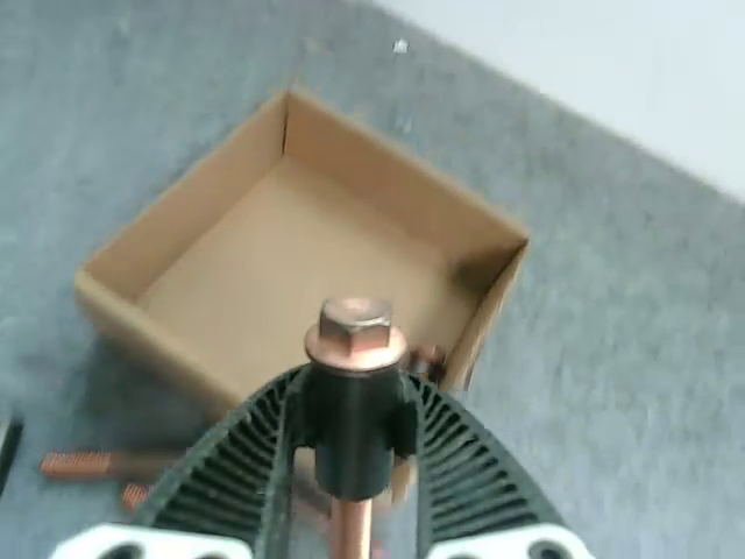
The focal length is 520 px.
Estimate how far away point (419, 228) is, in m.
0.305
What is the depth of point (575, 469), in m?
0.265
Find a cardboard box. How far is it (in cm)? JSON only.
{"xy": [175, 221], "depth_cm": 25.0}
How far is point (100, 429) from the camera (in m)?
0.228
